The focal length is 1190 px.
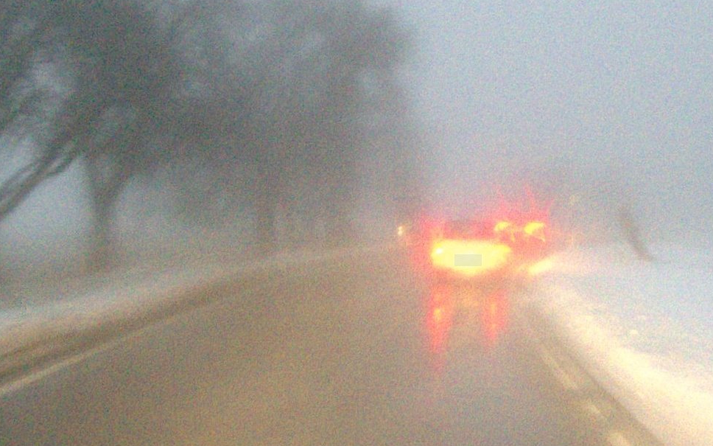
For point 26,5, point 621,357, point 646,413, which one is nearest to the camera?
point 646,413

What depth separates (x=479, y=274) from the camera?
25982mm

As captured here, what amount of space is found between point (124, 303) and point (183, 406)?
8819mm

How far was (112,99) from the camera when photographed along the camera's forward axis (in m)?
21.4

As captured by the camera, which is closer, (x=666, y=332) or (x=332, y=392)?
(x=332, y=392)

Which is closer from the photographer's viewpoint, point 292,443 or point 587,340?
point 292,443

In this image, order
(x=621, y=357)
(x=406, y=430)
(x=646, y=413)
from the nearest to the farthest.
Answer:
(x=406, y=430)
(x=646, y=413)
(x=621, y=357)

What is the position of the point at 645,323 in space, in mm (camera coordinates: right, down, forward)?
(3893, 1299, 15885)

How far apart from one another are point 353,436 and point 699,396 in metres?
3.12

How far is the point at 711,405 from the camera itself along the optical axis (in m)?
9.14

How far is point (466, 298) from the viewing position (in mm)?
26030

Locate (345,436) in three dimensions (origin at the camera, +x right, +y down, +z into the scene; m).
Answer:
(-0.07, 1.37, 8.09)

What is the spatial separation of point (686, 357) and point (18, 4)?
45.0 feet

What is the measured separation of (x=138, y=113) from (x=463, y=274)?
8.29 m

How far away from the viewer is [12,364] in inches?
469

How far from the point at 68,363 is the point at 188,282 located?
35.3 feet

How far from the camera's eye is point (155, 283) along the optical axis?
73.9 ft

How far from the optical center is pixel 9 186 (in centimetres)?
2440

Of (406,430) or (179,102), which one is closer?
(406,430)

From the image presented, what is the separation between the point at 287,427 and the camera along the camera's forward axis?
27.6 feet

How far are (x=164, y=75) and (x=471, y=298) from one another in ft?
27.7

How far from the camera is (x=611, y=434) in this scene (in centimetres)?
822

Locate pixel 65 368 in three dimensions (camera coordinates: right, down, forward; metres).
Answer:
(-2.73, 1.30, 11.30)
